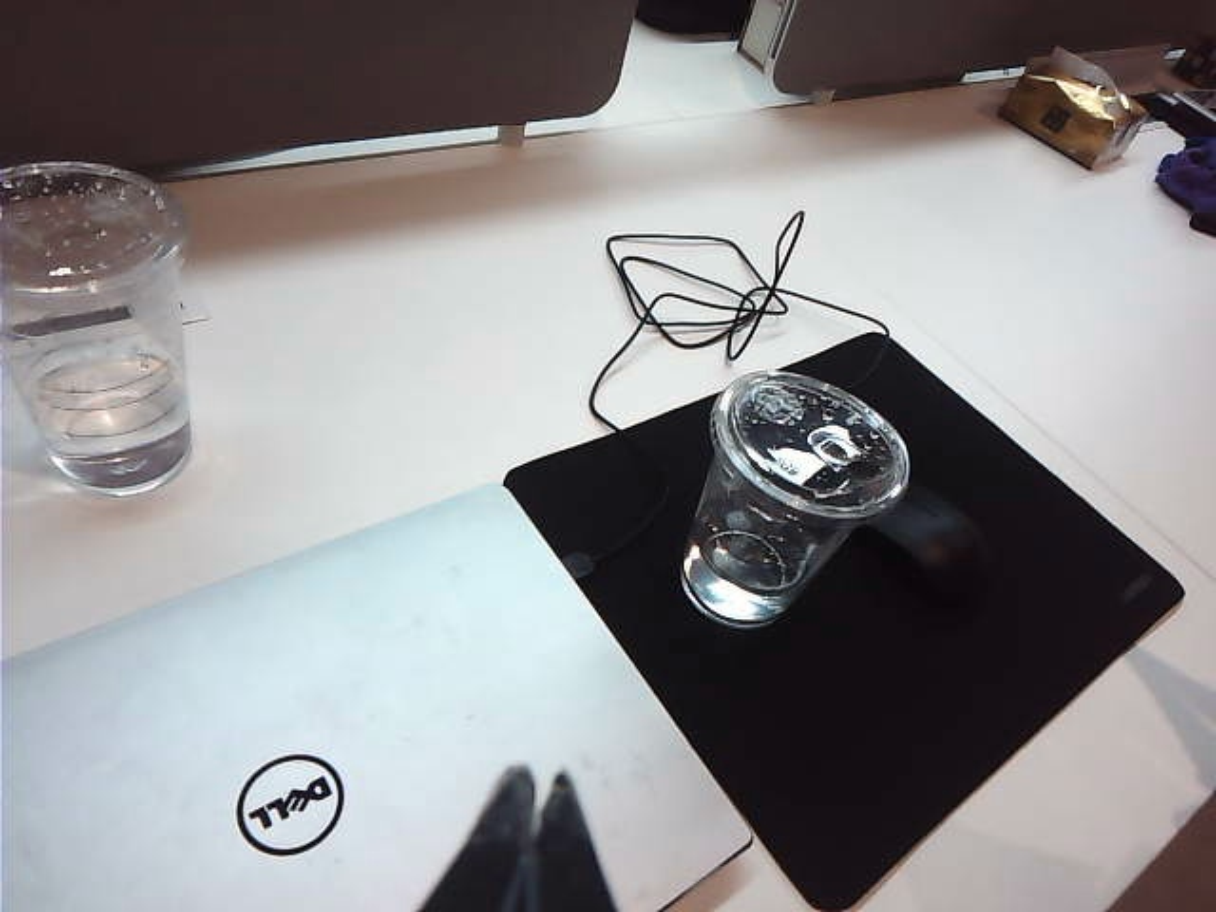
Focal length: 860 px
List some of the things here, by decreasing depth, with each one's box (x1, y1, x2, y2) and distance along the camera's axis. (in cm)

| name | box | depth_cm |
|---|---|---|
| gold tissue pack | [999, 48, 1148, 169] | 101.1 |
| black computer mouse | [868, 484, 992, 610] | 50.6 |
| black mouse pad | [505, 344, 1184, 910] | 44.4 |
| clear plastic cup | [682, 372, 910, 627] | 39.3 |
| silver Dell laptop | [2, 486, 750, 912] | 37.5 |
| clear plastic cup | [0, 162, 190, 496] | 35.9 |

